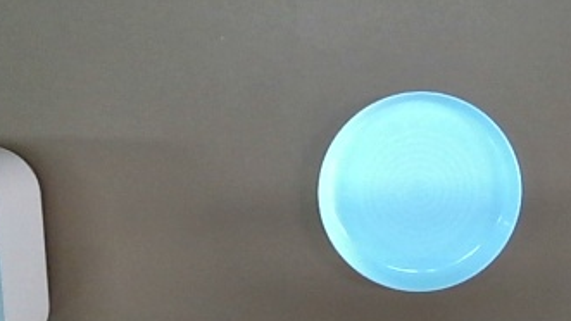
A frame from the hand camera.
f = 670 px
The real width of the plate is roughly 0.185 m.
